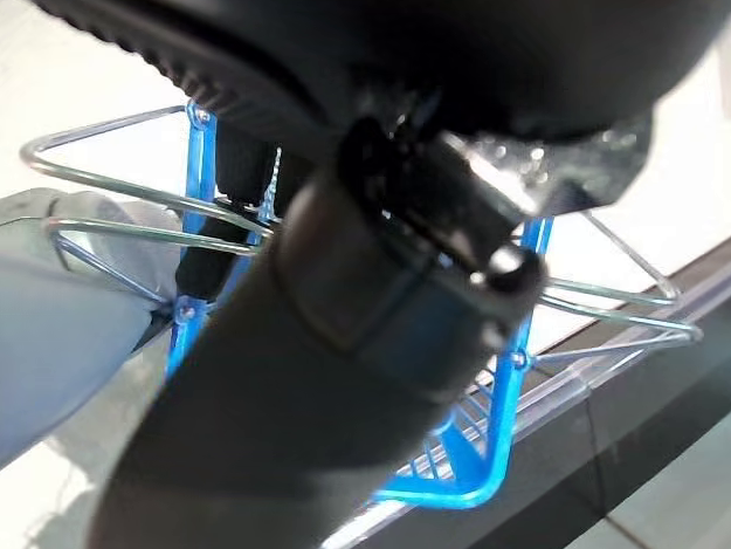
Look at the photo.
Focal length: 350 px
distance from camera to pixel (76, 117), in mm? Number only.
445
depth from camera for pixel (364, 517)
Report lengths in mm. Number only.
495
Estimate depth: pixel (100, 128). Report lengths in mm. Number only.
453
